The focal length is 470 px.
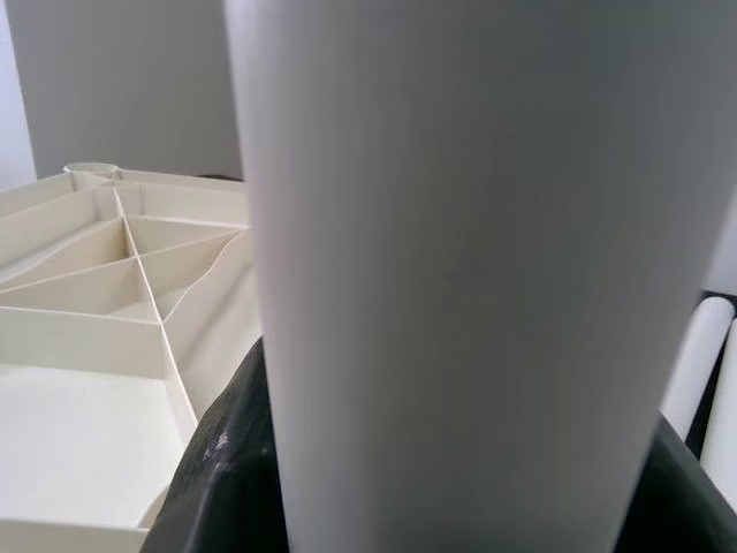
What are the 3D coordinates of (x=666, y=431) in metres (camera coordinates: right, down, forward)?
(0.041, 0.022, 0.063)

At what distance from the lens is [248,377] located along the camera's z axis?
6.5 cm

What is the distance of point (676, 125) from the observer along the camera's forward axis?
41mm

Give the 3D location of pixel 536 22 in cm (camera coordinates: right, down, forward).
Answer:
(1.3, -2.0, 3.7)

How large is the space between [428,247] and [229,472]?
36 millimetres

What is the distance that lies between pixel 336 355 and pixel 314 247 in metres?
0.012

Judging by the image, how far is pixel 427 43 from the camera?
0.038 metres

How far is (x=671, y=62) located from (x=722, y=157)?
1.1 cm

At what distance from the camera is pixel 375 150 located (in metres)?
0.041

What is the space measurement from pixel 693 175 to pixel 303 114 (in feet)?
0.121

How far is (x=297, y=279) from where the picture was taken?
1.97 inches

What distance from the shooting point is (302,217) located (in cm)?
4.7

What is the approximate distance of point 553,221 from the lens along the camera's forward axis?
0.141 ft

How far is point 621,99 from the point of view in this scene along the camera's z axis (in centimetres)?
4.0

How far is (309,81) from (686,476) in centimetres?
6.7

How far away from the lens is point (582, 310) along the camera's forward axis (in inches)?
1.84

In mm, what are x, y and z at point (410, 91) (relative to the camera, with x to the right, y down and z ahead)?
(3, -15, 39)
